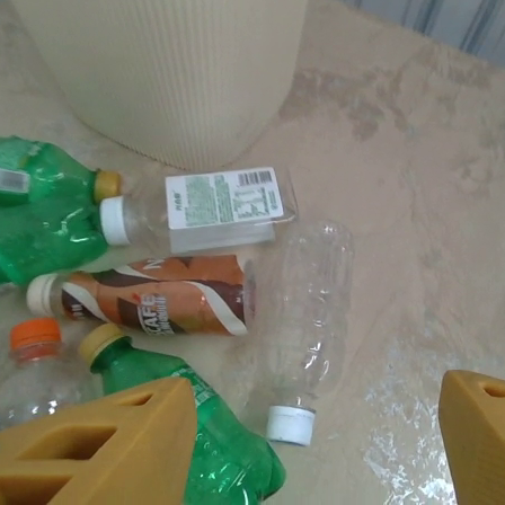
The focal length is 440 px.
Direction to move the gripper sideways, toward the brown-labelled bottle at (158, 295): left.
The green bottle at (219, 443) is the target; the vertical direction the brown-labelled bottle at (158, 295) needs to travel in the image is down.
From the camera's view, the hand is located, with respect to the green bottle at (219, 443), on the right.
